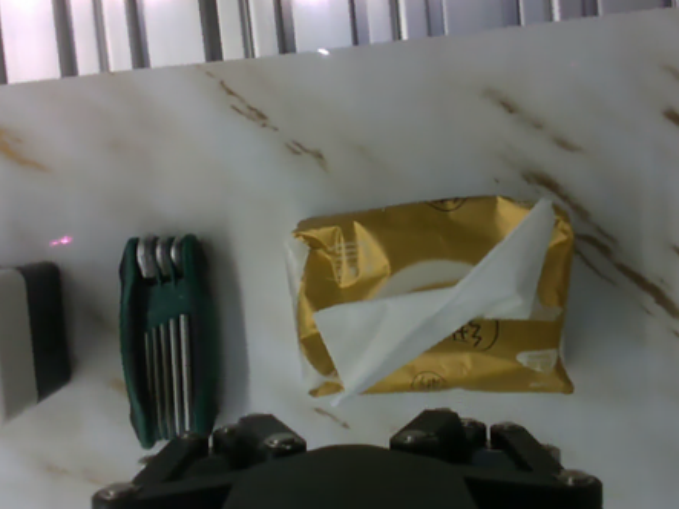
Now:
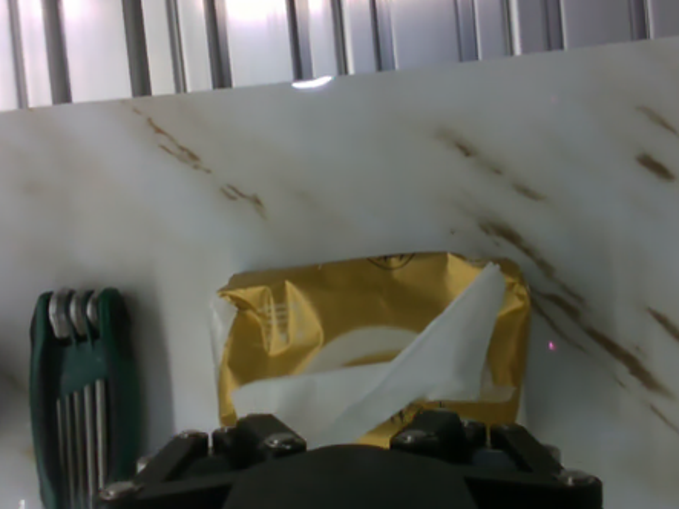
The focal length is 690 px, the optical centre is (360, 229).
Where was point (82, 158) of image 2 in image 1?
[160, 118]
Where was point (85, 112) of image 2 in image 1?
[162, 76]
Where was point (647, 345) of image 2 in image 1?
[671, 280]
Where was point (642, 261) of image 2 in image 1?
[667, 204]
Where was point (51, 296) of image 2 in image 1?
[138, 242]
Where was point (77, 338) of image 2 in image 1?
[162, 278]
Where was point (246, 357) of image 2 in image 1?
[320, 289]
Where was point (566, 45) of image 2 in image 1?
[598, 10]
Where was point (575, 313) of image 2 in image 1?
[607, 252]
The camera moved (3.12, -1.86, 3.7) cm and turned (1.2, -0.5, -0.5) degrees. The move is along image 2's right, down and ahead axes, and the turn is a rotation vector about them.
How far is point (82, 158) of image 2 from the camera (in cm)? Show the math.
Same point in image 1: (160, 118)
Lens distortion: small
Without the rotation = (160, 118) rotated by (-1.2, 0.5, 0.5) degrees = (168, 131)
Parallax in x = 168 - 82 = 86 px
Pixels from centre = 168 - 360 = -192 px
Depth = (focal length · move right - pixels from centre · move ahead) / parallax = (690 · 3.12 - (-192) · 3.7) / 86 = (2152.8 - (-710.4)) / 86 = 2863.2 / 86 = 33.3 cm
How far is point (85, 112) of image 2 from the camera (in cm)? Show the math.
Same point in image 1: (162, 76)
Lens distortion: small
Without the rotation = (162, 76) rotated by (-1.2, 0.5, 0.5) degrees = (171, 90)
Parallax in x = 171 - 85 = 86 px
Pixels from centre = 171 - 360 = -189 px
Depth = (focal length · move right - pixels from centre · move ahead) / parallax = (690 · 3.12 - (-189) · 3.7) / 86 = (2152.8 - (-699.3)) / 86 = 2852.1 / 86 = 33.2 cm
